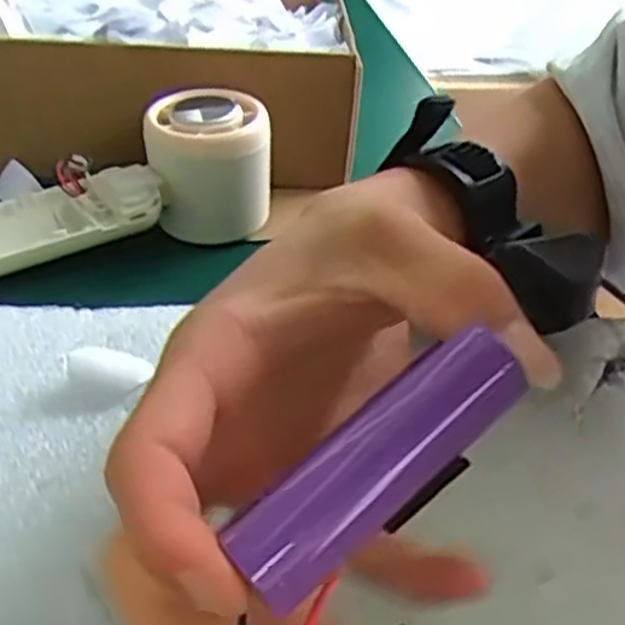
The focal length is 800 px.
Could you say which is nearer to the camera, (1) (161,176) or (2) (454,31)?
(1) (161,176)

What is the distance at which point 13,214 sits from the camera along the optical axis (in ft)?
1.161

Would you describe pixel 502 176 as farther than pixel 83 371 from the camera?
Yes

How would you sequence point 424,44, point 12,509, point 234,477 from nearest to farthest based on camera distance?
point 234,477 < point 12,509 < point 424,44

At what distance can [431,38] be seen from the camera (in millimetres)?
1100

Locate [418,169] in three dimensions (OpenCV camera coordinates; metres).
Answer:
(0.038, -0.051, 0.290)

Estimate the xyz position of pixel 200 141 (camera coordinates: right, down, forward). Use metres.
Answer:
(-0.048, -0.073, 0.343)

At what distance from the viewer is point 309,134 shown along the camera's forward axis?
400 mm

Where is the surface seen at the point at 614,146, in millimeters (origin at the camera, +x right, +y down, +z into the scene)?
(123, -67, 332)

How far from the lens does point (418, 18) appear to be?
3.590 feet

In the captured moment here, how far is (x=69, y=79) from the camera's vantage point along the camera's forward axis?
0.392m

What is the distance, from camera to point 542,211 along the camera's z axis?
33.1 centimetres

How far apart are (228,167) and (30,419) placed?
0.145m

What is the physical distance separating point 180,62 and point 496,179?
0.171 metres

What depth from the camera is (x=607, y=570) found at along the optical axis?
0.230 metres

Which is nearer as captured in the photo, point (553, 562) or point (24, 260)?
point (553, 562)

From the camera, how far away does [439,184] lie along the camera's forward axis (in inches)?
11.39

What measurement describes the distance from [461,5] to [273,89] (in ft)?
2.824

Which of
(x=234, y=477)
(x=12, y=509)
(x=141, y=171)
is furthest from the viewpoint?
(x=141, y=171)

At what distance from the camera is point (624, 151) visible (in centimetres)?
33.0

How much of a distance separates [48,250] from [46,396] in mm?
86

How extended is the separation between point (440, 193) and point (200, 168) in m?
0.115

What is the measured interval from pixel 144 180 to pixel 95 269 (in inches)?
1.77
